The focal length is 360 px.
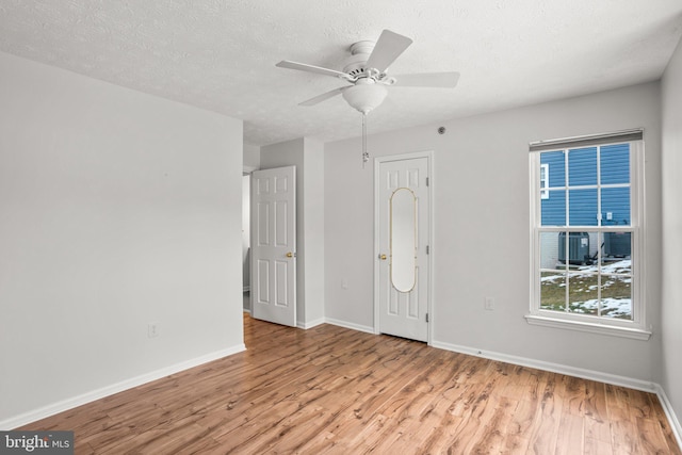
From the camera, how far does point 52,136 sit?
2586mm

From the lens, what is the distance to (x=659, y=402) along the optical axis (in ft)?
8.86

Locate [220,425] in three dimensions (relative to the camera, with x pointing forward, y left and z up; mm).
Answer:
(2426, 804, -1317)

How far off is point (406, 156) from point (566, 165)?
158 cm

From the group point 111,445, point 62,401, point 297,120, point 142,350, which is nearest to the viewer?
point 111,445

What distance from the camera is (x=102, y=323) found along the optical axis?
282 cm

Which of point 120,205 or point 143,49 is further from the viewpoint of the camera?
point 120,205

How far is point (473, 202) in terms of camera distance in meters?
3.74

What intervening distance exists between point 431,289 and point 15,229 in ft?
11.8

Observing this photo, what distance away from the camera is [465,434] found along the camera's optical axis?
234 centimetres

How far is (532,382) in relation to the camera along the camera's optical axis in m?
3.09

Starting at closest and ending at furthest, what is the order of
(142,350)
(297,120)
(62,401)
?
(62,401) < (142,350) < (297,120)

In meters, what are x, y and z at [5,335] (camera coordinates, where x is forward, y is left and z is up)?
(2.39, 2.19, -0.70)

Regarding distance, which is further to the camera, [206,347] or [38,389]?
[206,347]

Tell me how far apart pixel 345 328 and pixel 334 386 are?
1666 mm

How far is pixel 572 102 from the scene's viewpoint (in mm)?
3184

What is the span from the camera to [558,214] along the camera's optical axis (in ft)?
11.0

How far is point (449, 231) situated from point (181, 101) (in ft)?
9.58

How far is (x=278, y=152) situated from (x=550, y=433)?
4.13m

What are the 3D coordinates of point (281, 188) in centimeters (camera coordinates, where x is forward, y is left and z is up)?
(477, 77, 52)

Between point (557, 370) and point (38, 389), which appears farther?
point (557, 370)

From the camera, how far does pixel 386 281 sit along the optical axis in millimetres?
4398

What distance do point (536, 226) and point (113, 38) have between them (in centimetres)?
363
